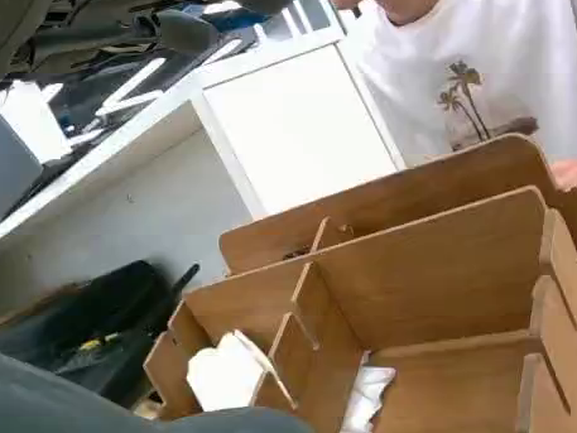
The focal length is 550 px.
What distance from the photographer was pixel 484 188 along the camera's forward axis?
0.206m

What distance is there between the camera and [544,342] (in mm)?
139

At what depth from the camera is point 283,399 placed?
20.4 cm

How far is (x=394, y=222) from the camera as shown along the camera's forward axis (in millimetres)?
236
